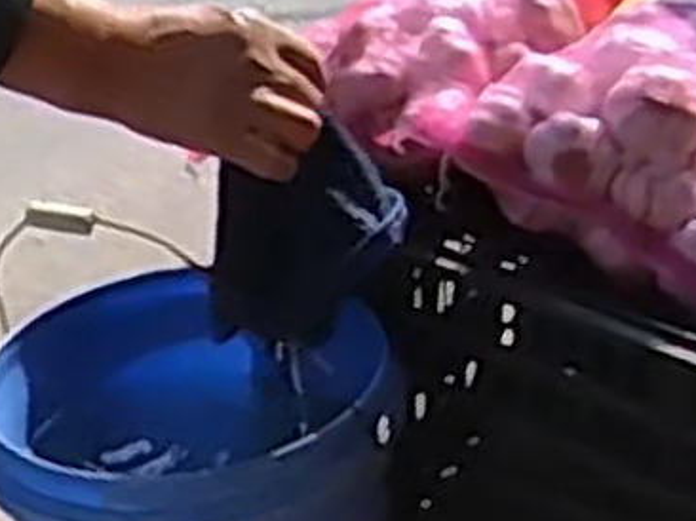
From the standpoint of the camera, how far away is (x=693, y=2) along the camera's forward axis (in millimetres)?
984

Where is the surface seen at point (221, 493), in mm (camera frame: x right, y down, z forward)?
(-71, 131, 827)

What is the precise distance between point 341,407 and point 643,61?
10.84 inches

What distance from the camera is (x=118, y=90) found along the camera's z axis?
0.760 meters

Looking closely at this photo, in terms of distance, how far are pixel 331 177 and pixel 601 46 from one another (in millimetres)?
199

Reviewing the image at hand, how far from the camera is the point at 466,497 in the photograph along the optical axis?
960 mm

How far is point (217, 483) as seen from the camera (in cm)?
82.9

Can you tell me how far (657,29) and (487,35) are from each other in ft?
0.380

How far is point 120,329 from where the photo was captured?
40.29 inches

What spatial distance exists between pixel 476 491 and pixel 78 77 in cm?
38.6

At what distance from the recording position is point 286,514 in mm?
844

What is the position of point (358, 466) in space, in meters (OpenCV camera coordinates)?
(0.006, 0.123, 0.877)

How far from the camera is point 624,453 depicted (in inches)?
34.93

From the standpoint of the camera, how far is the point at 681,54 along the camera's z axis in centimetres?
90.7

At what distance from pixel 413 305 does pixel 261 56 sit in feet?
0.831

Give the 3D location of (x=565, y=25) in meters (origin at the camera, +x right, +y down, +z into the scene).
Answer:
(0.149, -0.160, 1.020)

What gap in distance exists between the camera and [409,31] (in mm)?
978

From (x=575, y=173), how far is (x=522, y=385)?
14.1 cm
